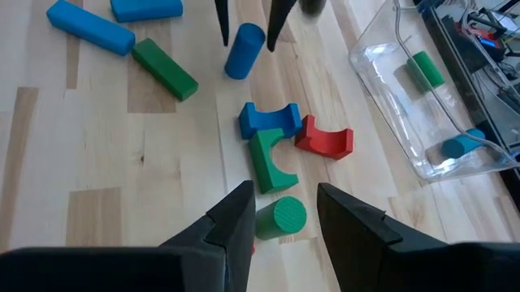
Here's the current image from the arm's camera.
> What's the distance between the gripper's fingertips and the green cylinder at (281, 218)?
Around 4.1 inches to the green cylinder at (281, 218).
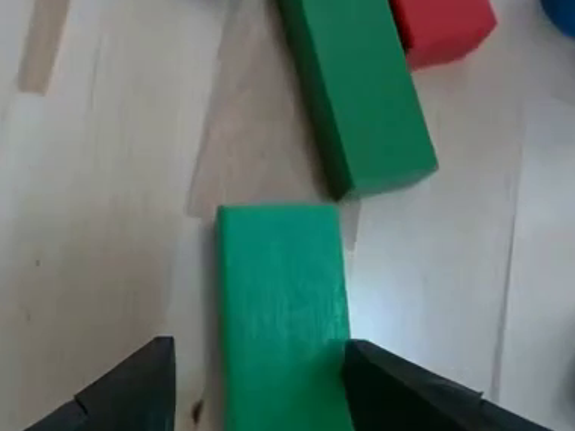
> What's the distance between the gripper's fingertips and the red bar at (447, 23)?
Around 3.8 inches to the red bar at (447, 23).
